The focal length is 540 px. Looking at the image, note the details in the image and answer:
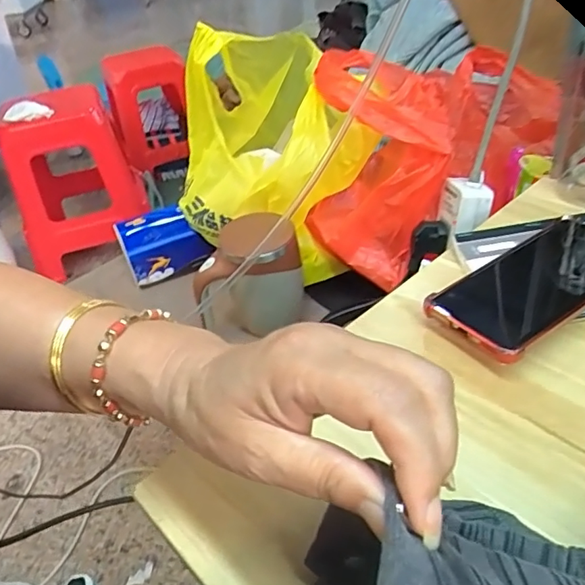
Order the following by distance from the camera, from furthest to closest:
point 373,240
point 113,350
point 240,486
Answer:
point 373,240, point 240,486, point 113,350

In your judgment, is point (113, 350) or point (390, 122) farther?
point (390, 122)

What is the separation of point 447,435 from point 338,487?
0.137 ft

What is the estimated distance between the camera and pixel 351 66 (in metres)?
0.612

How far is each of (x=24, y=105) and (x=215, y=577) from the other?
154.3cm

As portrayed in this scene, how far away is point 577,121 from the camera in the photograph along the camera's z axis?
1.564ft

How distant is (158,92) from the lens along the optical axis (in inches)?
82.89

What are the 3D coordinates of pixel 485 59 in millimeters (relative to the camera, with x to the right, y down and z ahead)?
(247, -299, 685)

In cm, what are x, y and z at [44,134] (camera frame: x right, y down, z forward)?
(-70.1, -44.7, 151.7)

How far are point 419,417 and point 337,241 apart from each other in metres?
0.474

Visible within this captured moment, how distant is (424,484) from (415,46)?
0.801 m

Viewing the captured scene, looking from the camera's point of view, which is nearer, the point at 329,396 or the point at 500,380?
the point at 329,396

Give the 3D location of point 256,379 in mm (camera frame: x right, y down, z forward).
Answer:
(-13, 32, 196)

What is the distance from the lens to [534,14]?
651 millimetres

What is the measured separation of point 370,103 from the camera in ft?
1.811

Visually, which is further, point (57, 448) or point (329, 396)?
point (57, 448)

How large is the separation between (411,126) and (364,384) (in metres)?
0.425

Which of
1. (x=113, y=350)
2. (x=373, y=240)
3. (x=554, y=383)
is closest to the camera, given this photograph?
(x=113, y=350)

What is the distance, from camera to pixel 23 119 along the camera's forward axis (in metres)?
1.486

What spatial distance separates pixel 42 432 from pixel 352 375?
127.7 centimetres

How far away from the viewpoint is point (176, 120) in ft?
7.209

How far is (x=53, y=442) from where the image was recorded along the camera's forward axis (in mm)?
1222

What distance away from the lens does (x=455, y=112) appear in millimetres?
691
